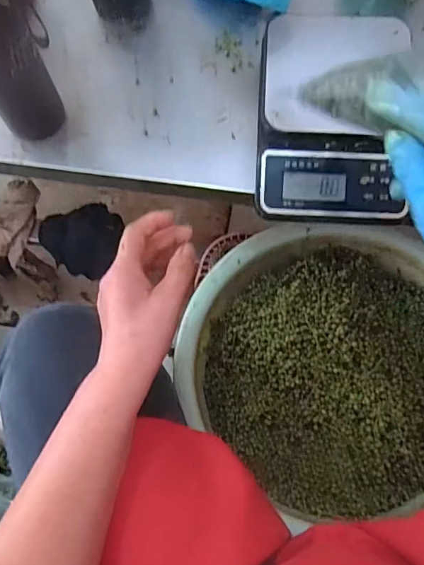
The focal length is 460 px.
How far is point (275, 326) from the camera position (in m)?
0.538

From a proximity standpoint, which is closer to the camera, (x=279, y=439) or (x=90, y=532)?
(x=90, y=532)

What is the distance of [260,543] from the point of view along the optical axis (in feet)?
1.210

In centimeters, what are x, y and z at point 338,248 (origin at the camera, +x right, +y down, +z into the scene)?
(16.7, -4.3, 60.3)

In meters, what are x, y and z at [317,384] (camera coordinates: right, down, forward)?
(0.119, 0.115, 0.503)

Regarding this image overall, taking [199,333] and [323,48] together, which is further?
[199,333]

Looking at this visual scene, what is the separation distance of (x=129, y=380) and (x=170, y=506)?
4.82 inches

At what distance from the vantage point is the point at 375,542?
1.330ft

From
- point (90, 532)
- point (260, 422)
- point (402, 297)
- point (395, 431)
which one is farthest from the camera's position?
point (402, 297)

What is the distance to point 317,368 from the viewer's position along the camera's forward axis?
1.671 ft

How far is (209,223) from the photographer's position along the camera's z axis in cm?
94.1

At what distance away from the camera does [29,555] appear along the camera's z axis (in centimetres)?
28.1

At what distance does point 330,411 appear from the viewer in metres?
0.494

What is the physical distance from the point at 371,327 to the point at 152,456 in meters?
0.298

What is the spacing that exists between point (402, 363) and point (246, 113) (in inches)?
13.12

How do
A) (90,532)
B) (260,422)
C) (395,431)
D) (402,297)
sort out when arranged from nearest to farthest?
(90,532) → (395,431) → (260,422) → (402,297)

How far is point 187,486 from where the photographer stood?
37.9 cm

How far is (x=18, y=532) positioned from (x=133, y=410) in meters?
0.103

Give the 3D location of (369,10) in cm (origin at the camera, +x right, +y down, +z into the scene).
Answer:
(18.8, -32.1, 56.5)

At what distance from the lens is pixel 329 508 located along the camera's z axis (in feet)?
1.609

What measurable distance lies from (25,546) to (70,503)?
3.5 centimetres
